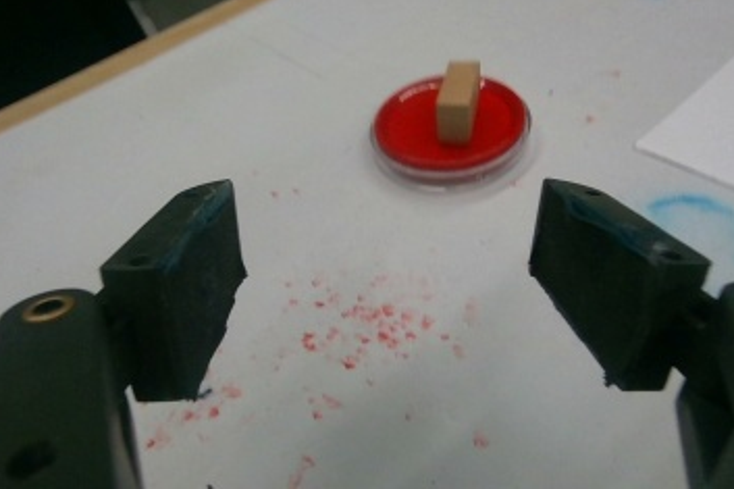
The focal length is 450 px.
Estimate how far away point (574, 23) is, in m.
0.288
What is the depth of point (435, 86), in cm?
24.7
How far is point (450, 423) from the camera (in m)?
0.149
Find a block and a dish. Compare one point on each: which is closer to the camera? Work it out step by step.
Block: pixel (458, 105), depth: about 19.6 cm
Dish: pixel (402, 136), depth: about 22.7 cm
Compare the depths: 19.6 < 22.7
Closer to the camera: block
